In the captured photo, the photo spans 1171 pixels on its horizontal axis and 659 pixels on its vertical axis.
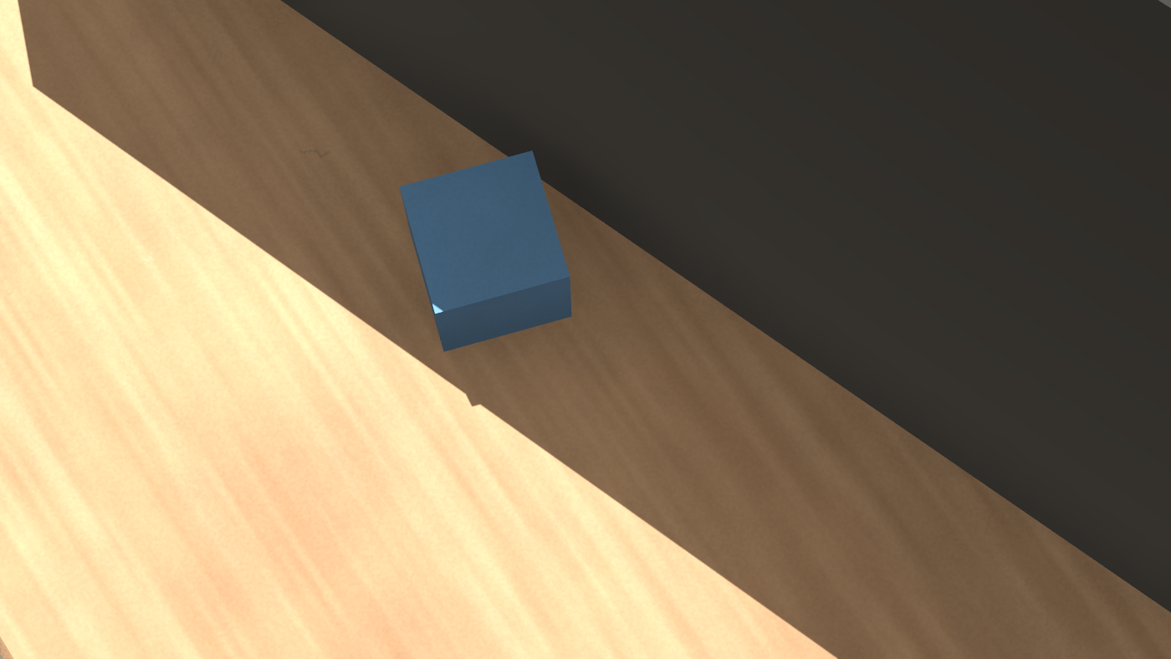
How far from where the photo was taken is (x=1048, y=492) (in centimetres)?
47.4

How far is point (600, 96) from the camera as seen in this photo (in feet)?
1.462

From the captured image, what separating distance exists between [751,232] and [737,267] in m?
0.024

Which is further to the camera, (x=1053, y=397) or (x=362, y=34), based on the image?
(x=362, y=34)

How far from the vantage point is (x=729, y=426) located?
50.0cm

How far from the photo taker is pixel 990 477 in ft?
1.608

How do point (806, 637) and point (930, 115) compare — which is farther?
point (806, 637)

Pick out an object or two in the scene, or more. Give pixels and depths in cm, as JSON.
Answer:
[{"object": "cube", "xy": [488, 250], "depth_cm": 48.2}]

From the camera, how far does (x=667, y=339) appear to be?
50.5 cm

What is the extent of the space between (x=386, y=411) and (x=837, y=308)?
0.099 meters

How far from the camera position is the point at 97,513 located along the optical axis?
0.496 m

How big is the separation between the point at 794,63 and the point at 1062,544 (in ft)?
0.521

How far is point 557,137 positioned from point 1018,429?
107 mm

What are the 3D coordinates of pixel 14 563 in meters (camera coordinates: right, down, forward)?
(-0.115, 0.047, 0.493)

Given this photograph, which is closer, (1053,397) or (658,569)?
(1053,397)

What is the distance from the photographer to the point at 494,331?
1.645 ft

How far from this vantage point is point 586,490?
0.497m

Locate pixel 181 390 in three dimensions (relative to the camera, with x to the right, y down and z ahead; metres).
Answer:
(-0.083, 0.013, 0.503)
